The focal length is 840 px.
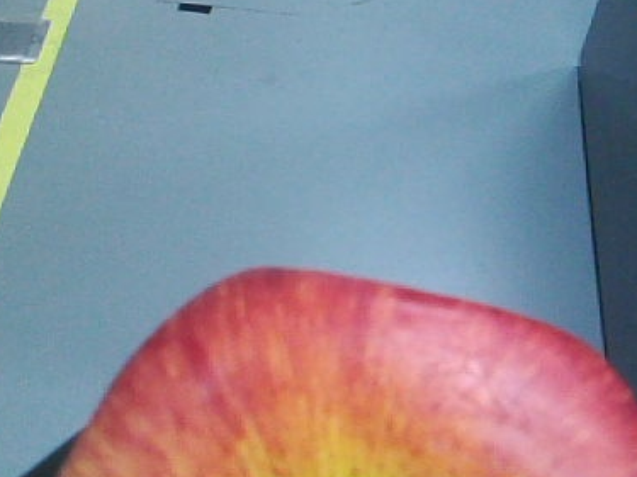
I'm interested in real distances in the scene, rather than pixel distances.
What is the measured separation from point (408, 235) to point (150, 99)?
1.736 feet

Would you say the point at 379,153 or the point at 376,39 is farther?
the point at 376,39

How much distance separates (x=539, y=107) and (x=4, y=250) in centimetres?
92.2

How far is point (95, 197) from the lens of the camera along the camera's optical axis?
137.5 centimetres

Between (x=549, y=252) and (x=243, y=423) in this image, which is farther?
(x=549, y=252)

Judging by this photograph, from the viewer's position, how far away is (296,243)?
4.315 ft

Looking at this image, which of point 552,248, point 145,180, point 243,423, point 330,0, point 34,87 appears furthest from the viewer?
point 330,0

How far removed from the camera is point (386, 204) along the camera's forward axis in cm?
135.9

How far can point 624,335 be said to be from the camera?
44.29 inches

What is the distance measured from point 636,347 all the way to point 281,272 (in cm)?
107.2

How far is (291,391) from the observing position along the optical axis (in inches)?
3.35

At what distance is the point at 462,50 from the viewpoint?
1.567m

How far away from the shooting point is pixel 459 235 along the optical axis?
1322mm

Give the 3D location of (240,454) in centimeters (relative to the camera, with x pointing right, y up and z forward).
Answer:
(-0.8, -2.1, 8.2)

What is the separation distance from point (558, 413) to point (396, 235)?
4.076 ft

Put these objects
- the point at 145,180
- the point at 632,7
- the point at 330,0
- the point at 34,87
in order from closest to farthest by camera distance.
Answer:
the point at 632,7 < the point at 145,180 < the point at 34,87 < the point at 330,0

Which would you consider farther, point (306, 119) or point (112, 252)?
point (306, 119)

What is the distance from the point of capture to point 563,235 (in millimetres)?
1316

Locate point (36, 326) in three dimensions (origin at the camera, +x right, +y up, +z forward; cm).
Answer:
(-41.0, -13.0, 123.8)

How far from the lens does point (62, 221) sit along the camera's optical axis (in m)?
1.349

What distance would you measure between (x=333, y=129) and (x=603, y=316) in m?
0.551

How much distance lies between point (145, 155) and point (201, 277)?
0.280 m

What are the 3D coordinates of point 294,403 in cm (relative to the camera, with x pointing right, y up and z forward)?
(-0.2, -1.7, 8.5)
